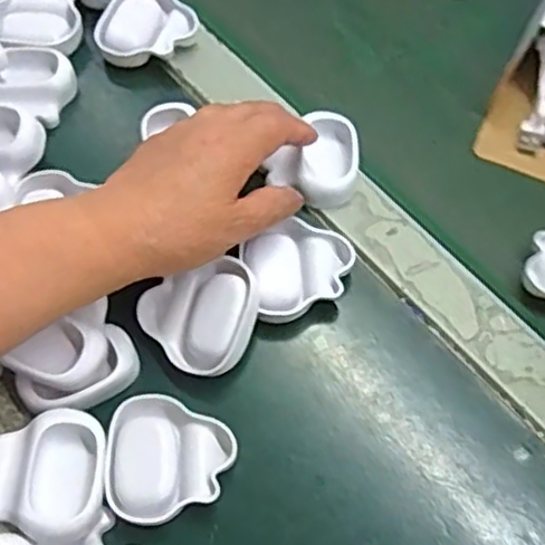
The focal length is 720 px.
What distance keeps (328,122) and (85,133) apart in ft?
0.524

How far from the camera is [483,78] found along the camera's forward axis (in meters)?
0.488

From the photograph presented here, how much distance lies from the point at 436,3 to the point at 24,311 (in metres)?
0.366

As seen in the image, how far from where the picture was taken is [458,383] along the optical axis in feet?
1.243

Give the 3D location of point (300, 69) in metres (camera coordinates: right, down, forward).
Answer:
(0.018, -0.130, 0.493)

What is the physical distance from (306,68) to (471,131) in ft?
0.376

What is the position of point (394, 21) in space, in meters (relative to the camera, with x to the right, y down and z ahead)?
(0.083, -0.168, 0.520)

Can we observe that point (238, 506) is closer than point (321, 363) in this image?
Yes

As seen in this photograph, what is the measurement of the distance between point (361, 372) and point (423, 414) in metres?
0.039

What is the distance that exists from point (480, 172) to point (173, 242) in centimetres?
21.0

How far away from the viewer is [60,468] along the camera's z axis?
1.107 ft

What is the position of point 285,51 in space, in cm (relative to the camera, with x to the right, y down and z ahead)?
(0.8, -14.3, 50.1)

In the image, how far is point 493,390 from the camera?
377 millimetres

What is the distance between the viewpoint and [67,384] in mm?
356

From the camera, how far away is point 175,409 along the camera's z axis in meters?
0.366

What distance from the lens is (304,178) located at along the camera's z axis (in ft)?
1.407

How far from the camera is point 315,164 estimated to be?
1.473 ft

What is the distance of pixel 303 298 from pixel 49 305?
133 mm

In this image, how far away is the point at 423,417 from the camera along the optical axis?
1.208ft
